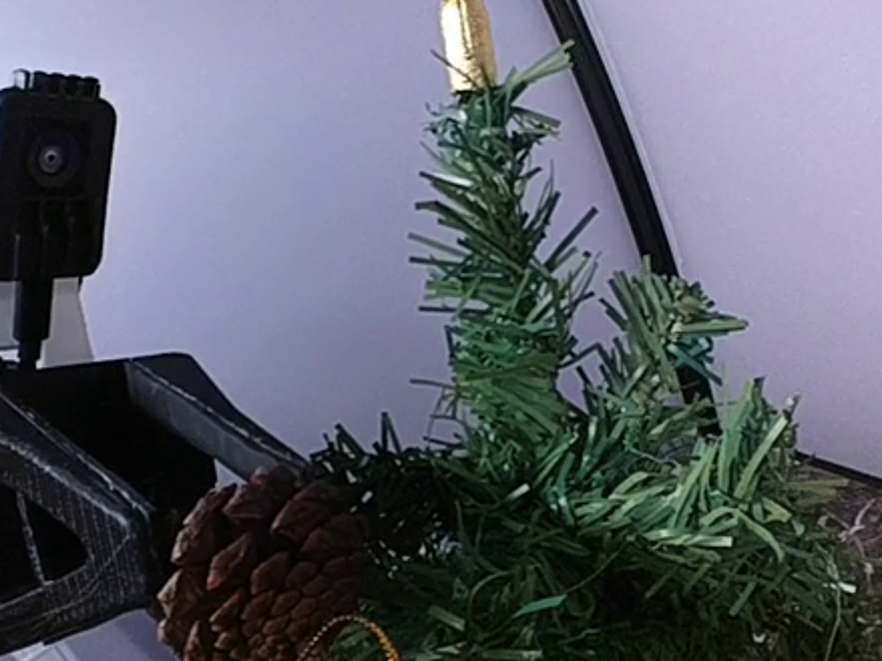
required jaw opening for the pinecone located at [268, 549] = 2.7cm
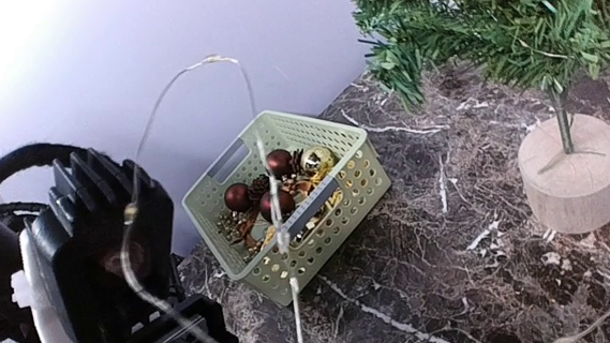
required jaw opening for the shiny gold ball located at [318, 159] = 4.7cm
